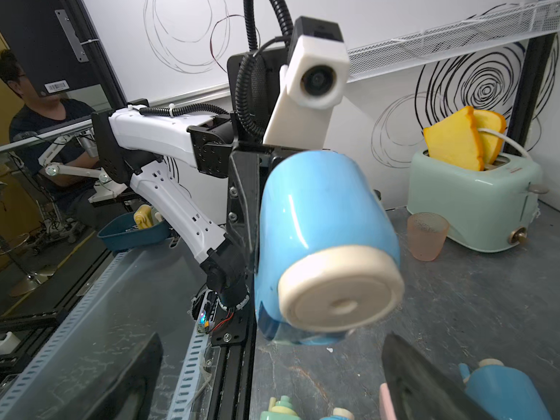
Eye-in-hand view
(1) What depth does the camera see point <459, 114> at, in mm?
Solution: 509 mm.
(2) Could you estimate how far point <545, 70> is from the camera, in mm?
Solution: 586 mm.
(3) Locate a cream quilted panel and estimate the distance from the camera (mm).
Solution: I can't spot any cream quilted panel.
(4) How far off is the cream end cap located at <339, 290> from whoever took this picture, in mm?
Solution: 90 mm.
